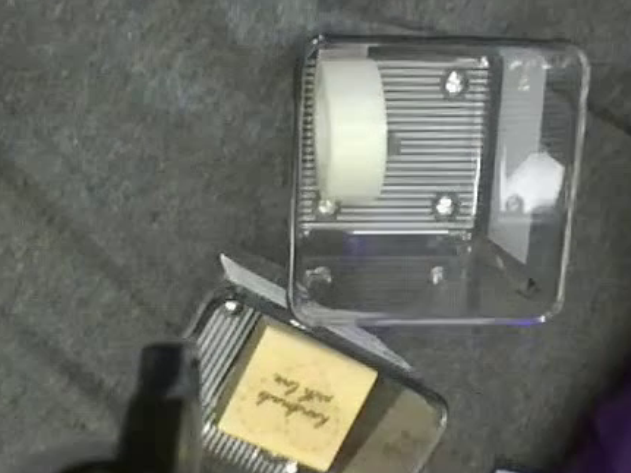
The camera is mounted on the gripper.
Q: Distance from camera to the surface at (x=564, y=91): does it exceed 90 cm? Yes or no?
A: no
Q: Report the depth value at the surface at (x=94, y=311). In centimetres, please. Tell me briefly.
A: 44.8 cm, roughly.
Q: Work out how far the surface at (x=429, y=388) is from the surface at (x=628, y=202). In centimetres, please. Tell me briefly.
A: It comes to 11.6 cm.
Q: the depth at the surface at (x=510, y=271), in centimetres? Tell me briefly.
A: I'd estimate 43.9 cm.
Q: How far back from the lens is the surface at (x=595, y=13), in centimetres? Tell me briefly.
A: 43.1 cm.
